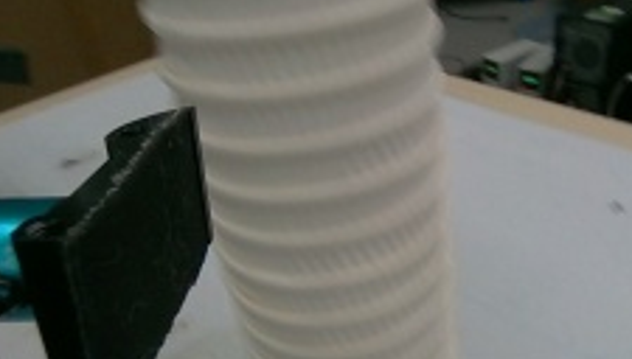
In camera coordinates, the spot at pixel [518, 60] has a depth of 187.2cm.
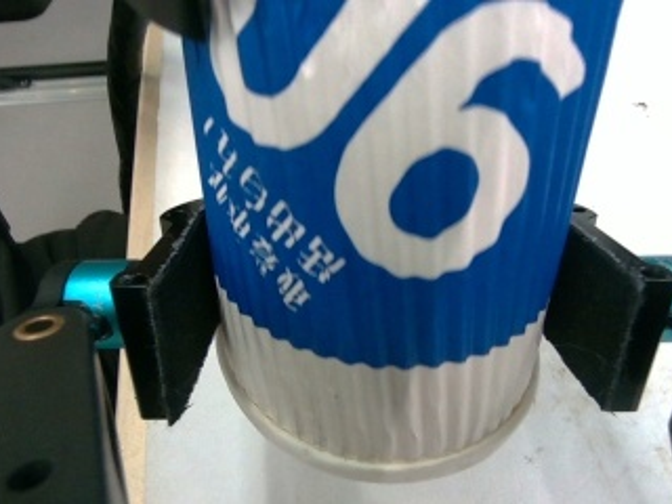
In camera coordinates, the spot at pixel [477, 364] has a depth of 7.8cm.
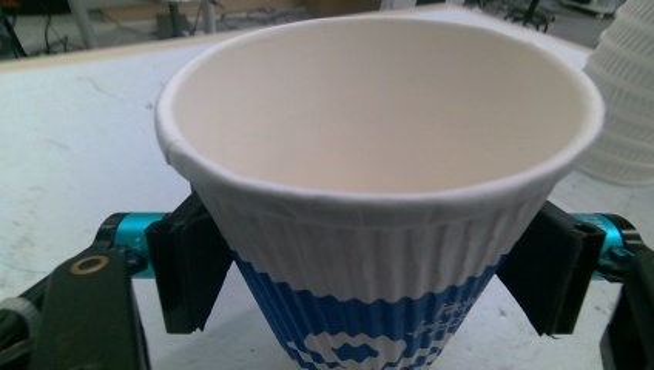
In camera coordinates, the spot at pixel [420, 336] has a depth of 7.2cm.
